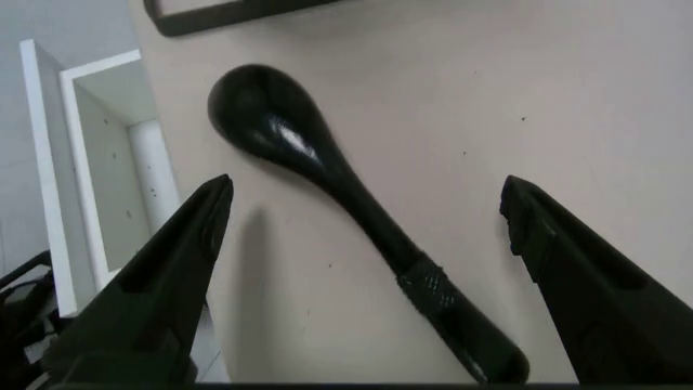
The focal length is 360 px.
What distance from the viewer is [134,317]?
0.231 feet

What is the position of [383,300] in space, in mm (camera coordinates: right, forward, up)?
(15, 133, -39)

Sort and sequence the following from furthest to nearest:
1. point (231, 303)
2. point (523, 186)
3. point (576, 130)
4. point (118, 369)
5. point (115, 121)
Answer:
point (115, 121) > point (576, 130) > point (231, 303) > point (523, 186) > point (118, 369)

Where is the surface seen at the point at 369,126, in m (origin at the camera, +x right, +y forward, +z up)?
(0.011, 0.156, 0.032)

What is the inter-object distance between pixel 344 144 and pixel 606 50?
13.9cm

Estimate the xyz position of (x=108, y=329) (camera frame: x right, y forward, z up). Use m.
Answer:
(-0.045, 0.068, -0.025)

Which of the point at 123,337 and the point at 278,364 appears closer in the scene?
the point at 123,337

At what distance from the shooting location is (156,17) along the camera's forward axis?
165 millimetres

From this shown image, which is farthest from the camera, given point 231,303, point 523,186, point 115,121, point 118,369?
point 115,121

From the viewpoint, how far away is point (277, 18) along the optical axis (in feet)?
0.571

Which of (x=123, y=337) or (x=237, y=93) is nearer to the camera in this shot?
(x=123, y=337)

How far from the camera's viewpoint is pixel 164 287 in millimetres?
79

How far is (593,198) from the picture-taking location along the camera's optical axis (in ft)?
0.484

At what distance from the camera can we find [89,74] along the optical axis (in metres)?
0.496

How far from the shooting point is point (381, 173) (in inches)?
5.84

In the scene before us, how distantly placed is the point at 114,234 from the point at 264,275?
0.410 metres

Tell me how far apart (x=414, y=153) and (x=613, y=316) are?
3.74 inches

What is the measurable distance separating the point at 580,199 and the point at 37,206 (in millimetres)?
1206

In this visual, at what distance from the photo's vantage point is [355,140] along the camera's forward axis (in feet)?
0.504

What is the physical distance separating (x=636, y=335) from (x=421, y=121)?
0.365 ft

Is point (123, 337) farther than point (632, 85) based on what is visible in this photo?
No

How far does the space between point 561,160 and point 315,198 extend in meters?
0.108

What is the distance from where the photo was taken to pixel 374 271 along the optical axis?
0.137 m
